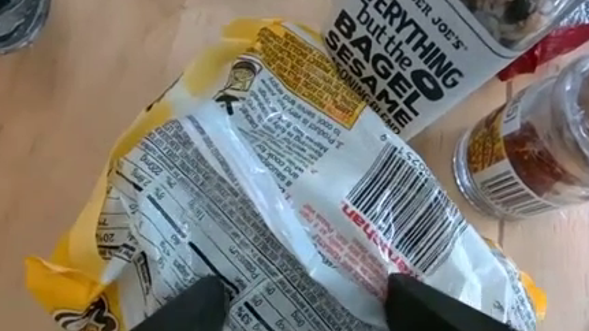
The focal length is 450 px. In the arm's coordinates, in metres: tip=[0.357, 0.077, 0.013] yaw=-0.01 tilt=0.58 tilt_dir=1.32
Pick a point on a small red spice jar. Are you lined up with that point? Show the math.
Small red spice jar: at (576, 136)
Spot straight below the gripper: (314, 300)
Gap right in the picture ~ 0.068 m
Gap up in the picture ~ 0.042 m
Picture right, in the arm's axes = (cos(yaw), sin(yaw)) = (cos(-0.01), sin(-0.01)) = (1.000, -0.010)
Picture up, in the arm's axes = (-sin(yaw), cos(yaw)) = (0.010, 1.000)
Move = gap right * picture right + gap up * picture up = 0.068 * (1.000, -0.010) + 0.042 * (0.010, 1.000) = (0.068, 0.041) m
New position = tip + move = (0.357, 0.077) + (0.068, 0.041) = (0.425, 0.118) m
Distance to move = sqrt(0.068**2 + 0.041**2) = 0.079 m
Lined up (within 0.02 m)? 0.079 >= 0.02, so no
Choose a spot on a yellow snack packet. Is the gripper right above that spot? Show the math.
Yellow snack packet: at (287, 215)
Spot straight below the gripper: (314, 300)
Gap right in the picture ~ -0.008 m
Gap up in the picture ~ 0.019 m
Picture right, in the arm's axes = (cos(yaw), sin(yaw)) = (cos(-0.01), sin(-0.01)) = (1.000, -0.010)
Picture up, in the arm's axes = (-sin(yaw), cos(yaw)) = (0.010, 1.000)
Move = gap right * picture right + gap up * picture up = -0.008 * (1.000, -0.010) + 0.019 * (0.010, 1.000) = (-0.008, 0.019) m
New position = tip + move = (0.357, 0.077) + (-0.008, 0.019) = (0.349, 0.096) m
Distance to move = sqrt((-0.008)**2 + 0.019**2) = 0.021 m
Lined up (within 0.02 m)? 0.021 >= 0.02, so no
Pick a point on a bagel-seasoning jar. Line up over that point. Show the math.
Bagel-seasoning jar: at (458, 19)
Spot straight below the gripper: (314, 300)
Gap right in the picture ~ 0.024 m
Gap up in the picture ~ 0.056 m
Picture right, in the arm's axes = (cos(yaw), sin(yaw)) = (cos(-0.01), sin(-0.01)) = (1.000, -0.010)
Picture up, in the arm's axes = (-sin(yaw), cos(yaw)) = (0.010, 1.000)
Move = gap right * picture right + gap up * picture up = 0.024 * (1.000, -0.010) + 0.056 * (0.010, 1.000) = (0.025, 0.056) m
New position = tip + move = (0.357, 0.077) + (0.025, 0.056) = (0.382, 0.133) m
Distance to move = sqrt(0.025**2 + 0.056**2) = 0.061 m
Already lined up (within 0.02 m)? 0.061 >= 0.02, so no
